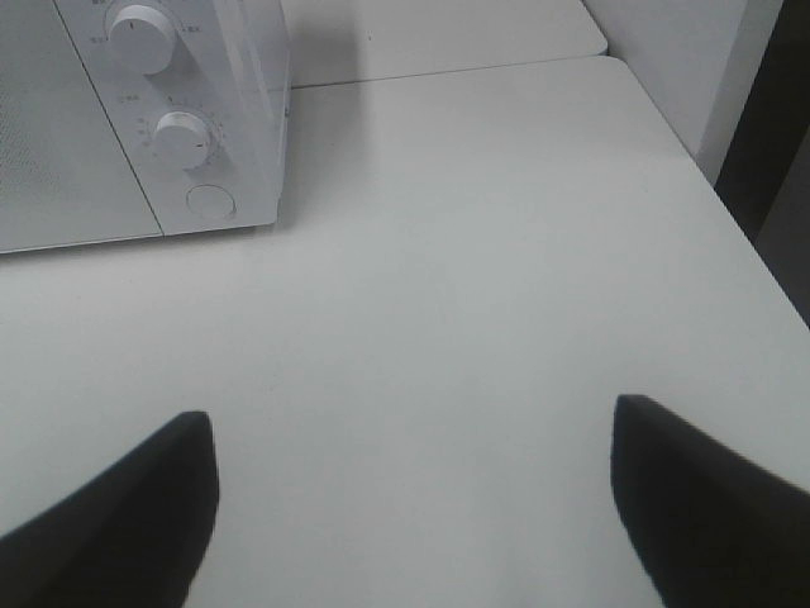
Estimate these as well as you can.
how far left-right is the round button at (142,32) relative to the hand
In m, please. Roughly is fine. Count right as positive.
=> -0.15
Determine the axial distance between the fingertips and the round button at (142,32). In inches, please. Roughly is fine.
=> 12
